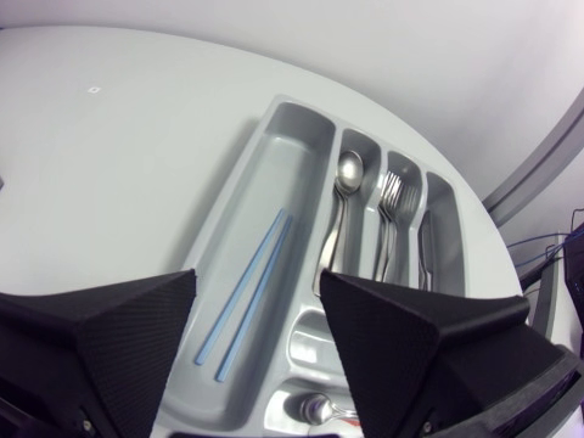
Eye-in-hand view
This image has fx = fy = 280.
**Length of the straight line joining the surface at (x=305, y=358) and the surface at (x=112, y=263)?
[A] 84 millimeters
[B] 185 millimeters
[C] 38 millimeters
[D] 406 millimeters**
B

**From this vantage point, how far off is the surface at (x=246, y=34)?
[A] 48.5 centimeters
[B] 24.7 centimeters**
A

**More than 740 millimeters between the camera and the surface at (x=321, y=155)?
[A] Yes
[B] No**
B

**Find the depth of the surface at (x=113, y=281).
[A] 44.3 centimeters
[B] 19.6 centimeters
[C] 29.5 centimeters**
B

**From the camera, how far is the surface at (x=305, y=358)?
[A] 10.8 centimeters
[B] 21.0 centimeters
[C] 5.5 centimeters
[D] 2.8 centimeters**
B

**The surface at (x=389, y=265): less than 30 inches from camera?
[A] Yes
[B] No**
A

